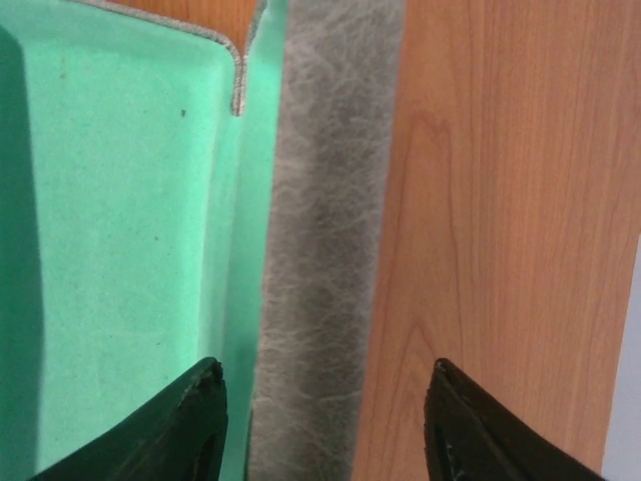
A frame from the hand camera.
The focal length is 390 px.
Question: Which of pixel x=588, y=287 and pixel x=213, y=250 is at the front, depth-wise?
Answer: pixel x=213, y=250

Question: Who's farther from the camera here, pixel x=612, y=421 or pixel x=220, y=461?
Answer: pixel x=612, y=421

Question: Determine whether pixel x=581, y=211 is positioned at a distance of less than 17 inches from the camera. (Y/N)
Answer: Y

Question: Seen from the camera, which is farther off, pixel x=595, y=366 or pixel x=144, y=150?
Answer: pixel x=595, y=366

Question: Could you work out the distance between pixel x=581, y=211 and pixel x=588, y=287, in inches?
Answer: 2.0 inches

